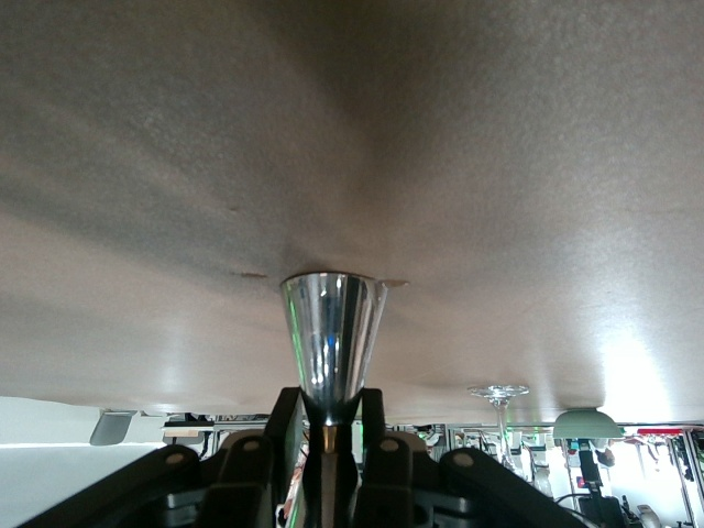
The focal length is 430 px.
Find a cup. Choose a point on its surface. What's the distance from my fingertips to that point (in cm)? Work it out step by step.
Where the fingertips would meet: pixel (328, 429), depth ≈ 16.4 cm
Cup: pixel (329, 337), depth ≈ 14.3 cm
Ahead = object depth − fingertip depth = 14.3 − 16.4 = -2.1 cm
Right of the fingertips ≈ 0.2 cm
Down from the fingertips ≈ -3.9 cm
Distance = √(ahead² + right² + down²) = √((-2.1)² + 0.2² + (-3.9)²) = 4.4 cm
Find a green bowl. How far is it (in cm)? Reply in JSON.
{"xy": [586, 424], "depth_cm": 86.2}
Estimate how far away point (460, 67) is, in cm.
6.7
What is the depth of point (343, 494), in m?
0.13
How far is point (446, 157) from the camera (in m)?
0.09
